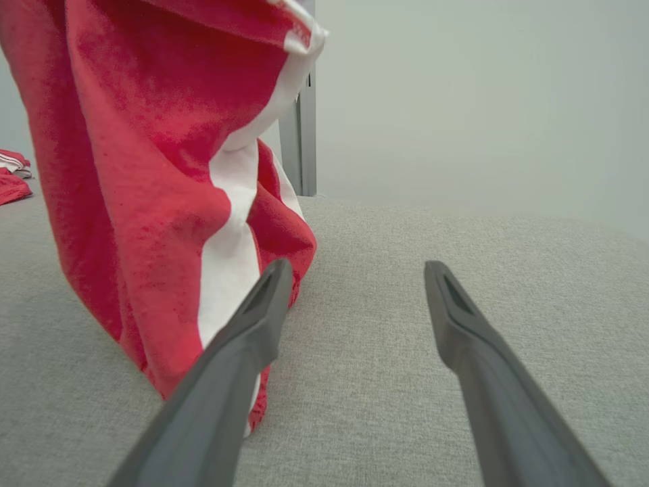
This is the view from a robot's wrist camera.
nearest pick (the spot at (212, 312), the spot at (477, 260))	spot at (212, 312)
measured depth of the spot at (70, 438) (mm)	188
real distance the spot at (477, 260) to the spot at (349, 242) (mm)	129
sensor-to-spot at (349, 242) distance (mm)	345
point-to-point distance the spot at (378, 178)–the spot at (212, 312) (mm)	617
more distant of the spot at (545, 260) / the spot at (378, 178)	spot at (378, 178)
the spot at (616, 435) camera range (mm)	179
